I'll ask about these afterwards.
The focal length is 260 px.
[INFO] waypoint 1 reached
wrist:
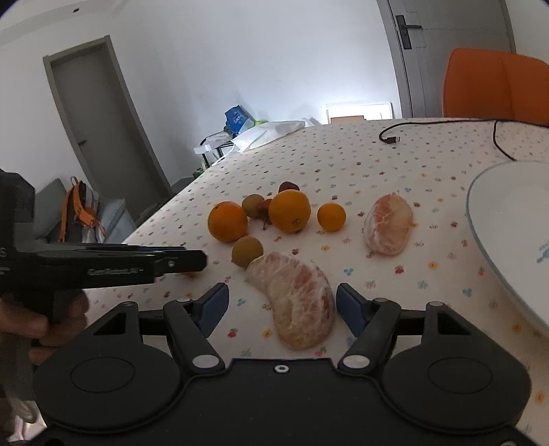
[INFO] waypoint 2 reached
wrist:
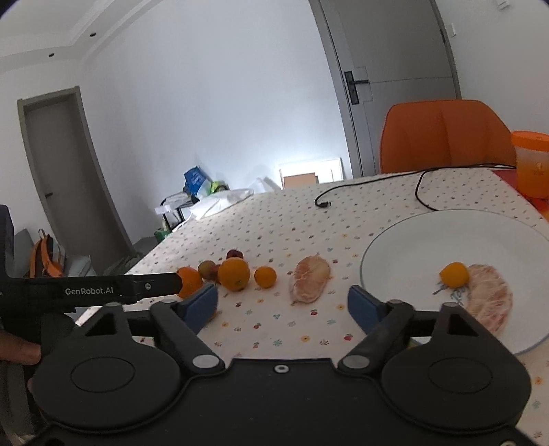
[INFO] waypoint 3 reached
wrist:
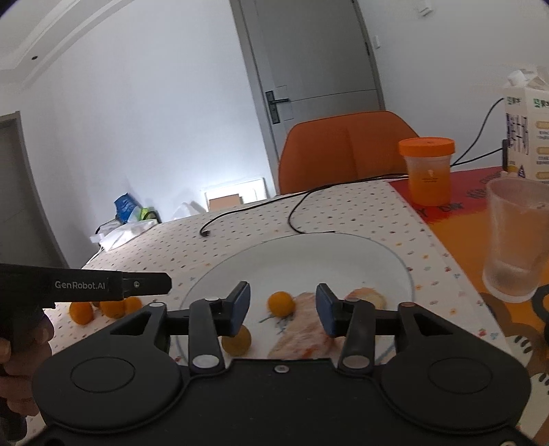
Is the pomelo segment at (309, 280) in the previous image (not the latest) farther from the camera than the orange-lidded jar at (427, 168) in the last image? No
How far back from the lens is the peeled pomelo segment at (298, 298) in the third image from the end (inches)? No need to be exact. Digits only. 6
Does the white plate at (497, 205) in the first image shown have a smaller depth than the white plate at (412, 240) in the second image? Yes
